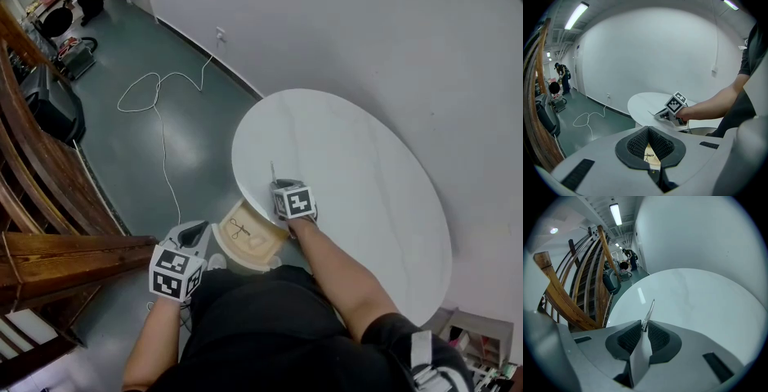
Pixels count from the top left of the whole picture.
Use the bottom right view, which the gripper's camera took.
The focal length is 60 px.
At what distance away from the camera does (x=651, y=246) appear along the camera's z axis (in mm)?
1172

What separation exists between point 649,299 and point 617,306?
110mm

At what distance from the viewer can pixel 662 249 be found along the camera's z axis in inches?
32.55

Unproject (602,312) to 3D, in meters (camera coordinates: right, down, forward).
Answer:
(-0.822, 0.369, 0.912)

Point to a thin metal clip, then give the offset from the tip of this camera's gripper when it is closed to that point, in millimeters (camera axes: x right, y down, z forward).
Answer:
(648,315), offset (15, 0, 26)

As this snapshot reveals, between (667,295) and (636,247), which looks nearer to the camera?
(667,295)

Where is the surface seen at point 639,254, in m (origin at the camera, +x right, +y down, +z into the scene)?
(-0.294, -2.049, 2.715)

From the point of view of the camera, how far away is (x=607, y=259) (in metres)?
1.65

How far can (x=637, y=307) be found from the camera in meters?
0.16

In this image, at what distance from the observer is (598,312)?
816 millimetres

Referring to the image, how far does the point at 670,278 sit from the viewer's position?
9.64 inches

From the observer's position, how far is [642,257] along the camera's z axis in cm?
239.1

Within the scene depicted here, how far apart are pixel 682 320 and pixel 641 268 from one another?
361.9 cm

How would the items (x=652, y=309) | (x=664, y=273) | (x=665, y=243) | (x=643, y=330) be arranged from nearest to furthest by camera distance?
(x=643, y=330) → (x=652, y=309) → (x=664, y=273) → (x=665, y=243)

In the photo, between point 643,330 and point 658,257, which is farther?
point 658,257

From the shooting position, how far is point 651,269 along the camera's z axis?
186.3 centimetres

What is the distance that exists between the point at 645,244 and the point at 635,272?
1666 mm

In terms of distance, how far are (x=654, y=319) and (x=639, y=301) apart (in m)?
0.08
